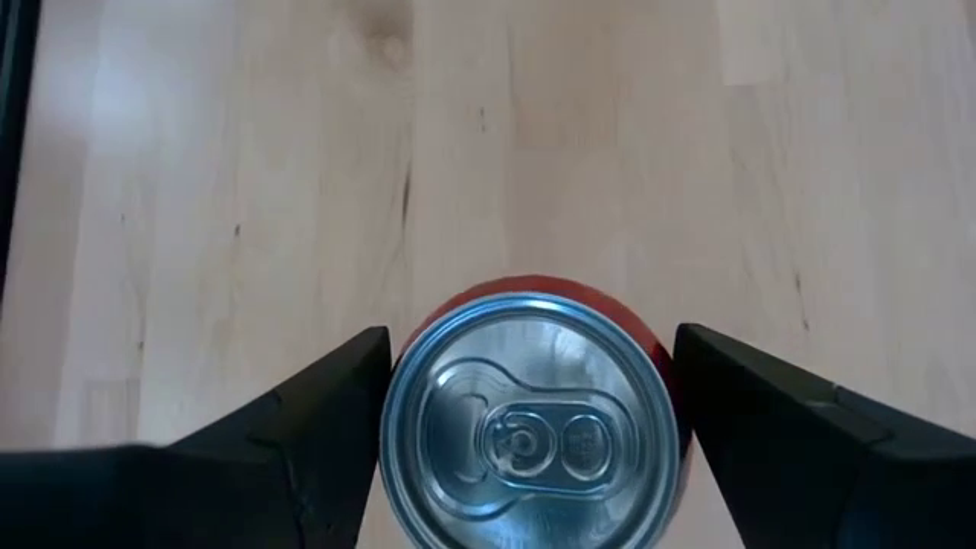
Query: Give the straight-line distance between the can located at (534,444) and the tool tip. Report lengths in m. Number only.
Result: 0.024
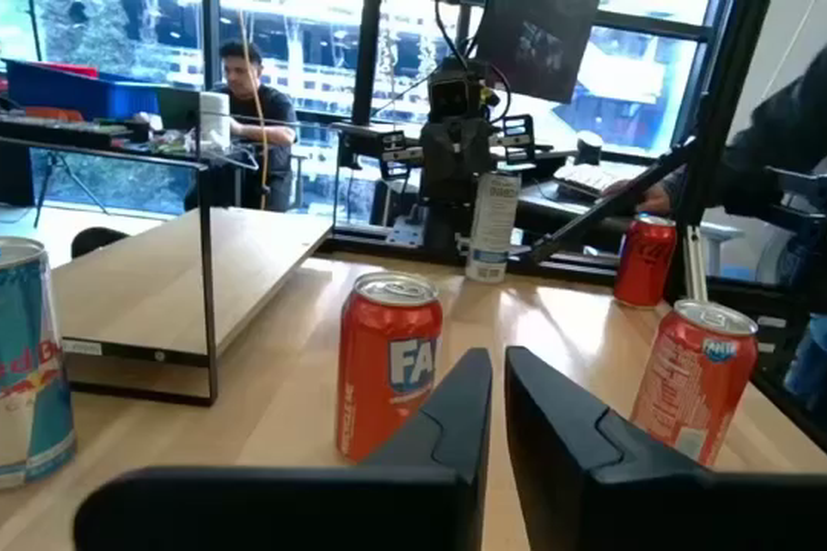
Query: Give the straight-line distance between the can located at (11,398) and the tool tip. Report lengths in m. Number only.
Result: 0.287
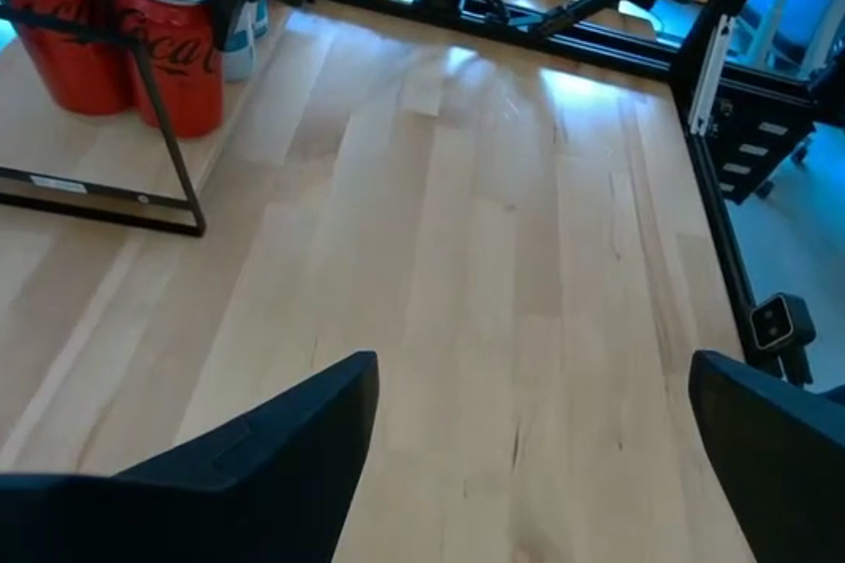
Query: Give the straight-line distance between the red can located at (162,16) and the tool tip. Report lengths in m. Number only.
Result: 0.382
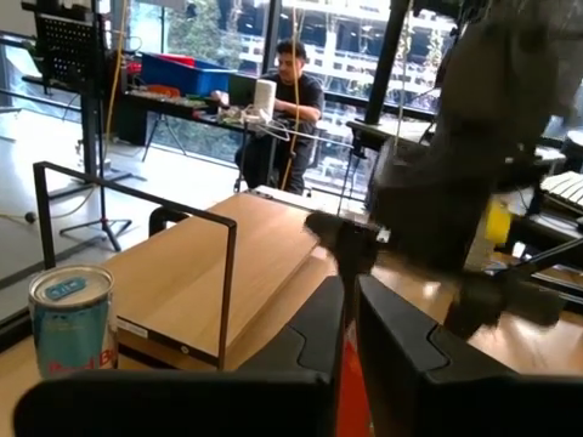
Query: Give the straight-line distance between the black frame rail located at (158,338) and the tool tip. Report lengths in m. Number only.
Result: 0.316
